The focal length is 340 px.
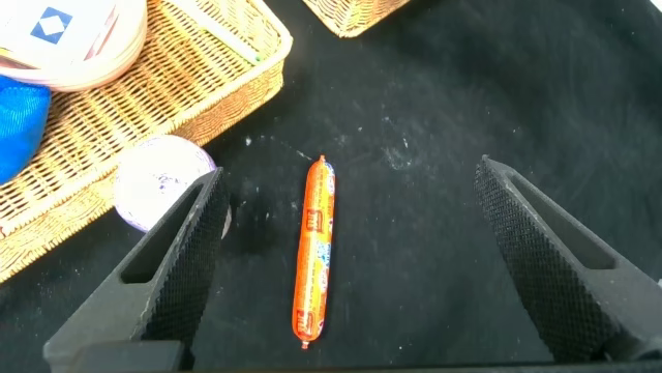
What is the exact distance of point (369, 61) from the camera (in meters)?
0.411

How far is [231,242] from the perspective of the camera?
1.028 ft

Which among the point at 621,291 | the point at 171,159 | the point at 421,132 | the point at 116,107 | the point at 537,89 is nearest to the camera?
the point at 621,291

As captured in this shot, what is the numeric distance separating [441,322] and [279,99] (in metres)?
0.288

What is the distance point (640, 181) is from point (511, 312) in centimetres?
29.0

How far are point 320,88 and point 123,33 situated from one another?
0.648ft

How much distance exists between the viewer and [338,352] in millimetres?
305

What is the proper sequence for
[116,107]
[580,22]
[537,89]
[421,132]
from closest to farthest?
[116,107]
[421,132]
[537,89]
[580,22]

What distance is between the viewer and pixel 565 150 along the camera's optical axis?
439 millimetres

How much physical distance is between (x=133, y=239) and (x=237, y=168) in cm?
11.2

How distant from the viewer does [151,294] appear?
0.076 metres

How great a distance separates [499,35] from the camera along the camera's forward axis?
473 mm

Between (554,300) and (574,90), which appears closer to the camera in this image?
(554,300)

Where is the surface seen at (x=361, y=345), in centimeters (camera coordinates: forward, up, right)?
(31.1, -15.0, 3.5)

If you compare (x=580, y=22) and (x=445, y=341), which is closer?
(x=445, y=341)

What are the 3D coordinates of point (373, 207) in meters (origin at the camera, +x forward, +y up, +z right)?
(0.356, -0.024, 0.053)

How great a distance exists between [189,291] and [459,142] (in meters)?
0.380

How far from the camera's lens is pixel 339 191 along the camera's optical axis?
353 millimetres

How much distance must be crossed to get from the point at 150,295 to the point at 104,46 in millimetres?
303

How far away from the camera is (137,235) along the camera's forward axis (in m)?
0.297

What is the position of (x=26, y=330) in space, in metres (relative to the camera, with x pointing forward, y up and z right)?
(0.261, -0.114, -0.235)

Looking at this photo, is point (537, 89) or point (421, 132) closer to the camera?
point (421, 132)

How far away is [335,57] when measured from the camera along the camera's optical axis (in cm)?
40.2
